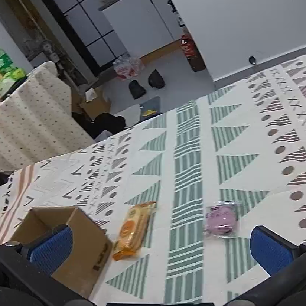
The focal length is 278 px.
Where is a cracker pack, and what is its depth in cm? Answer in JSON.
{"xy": [134, 229], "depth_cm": 41.5}
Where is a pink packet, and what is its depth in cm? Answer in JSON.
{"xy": [221, 218], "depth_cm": 34.8}
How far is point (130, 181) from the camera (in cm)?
56.5
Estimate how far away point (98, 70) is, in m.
3.435
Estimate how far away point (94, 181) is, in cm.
65.4
